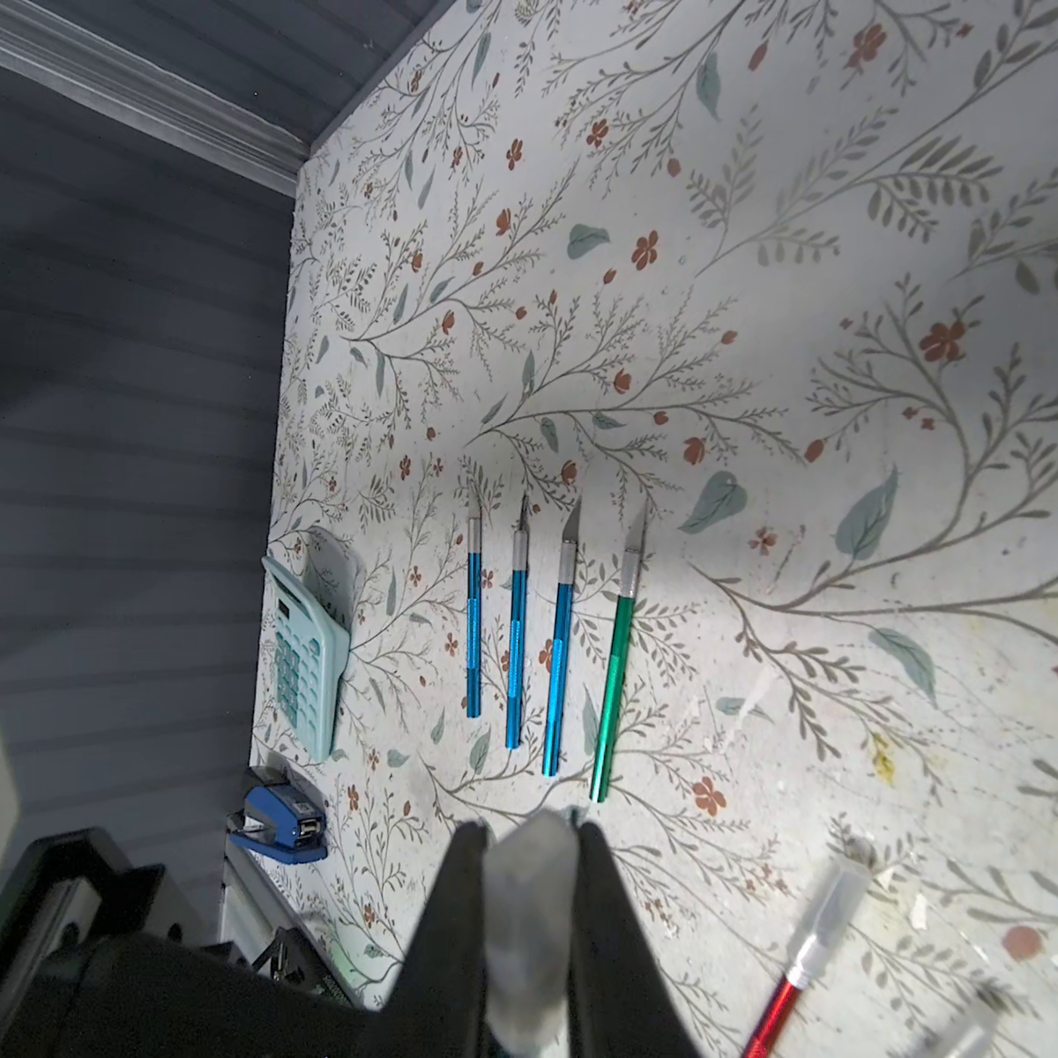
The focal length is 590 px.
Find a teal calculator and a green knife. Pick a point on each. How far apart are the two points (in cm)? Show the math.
Teal calculator: at (309, 659), depth ≈ 49.5 cm
Green knife: at (617, 659), depth ≈ 27.9 cm
Gap across the image ≈ 23.2 cm
Depth gap = 49.5 − 27.9 = 21.6 cm
Total distance = √(gap across the image² + depth gap²) = √(23.2² + 21.6²) = 31.7 cm
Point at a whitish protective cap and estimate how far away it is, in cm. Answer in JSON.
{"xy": [529, 914], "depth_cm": 8.0}
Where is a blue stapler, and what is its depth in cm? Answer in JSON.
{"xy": [278, 817], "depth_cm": 51.4}
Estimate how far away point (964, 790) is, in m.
0.183
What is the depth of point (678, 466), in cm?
26.9
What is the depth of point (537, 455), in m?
0.340
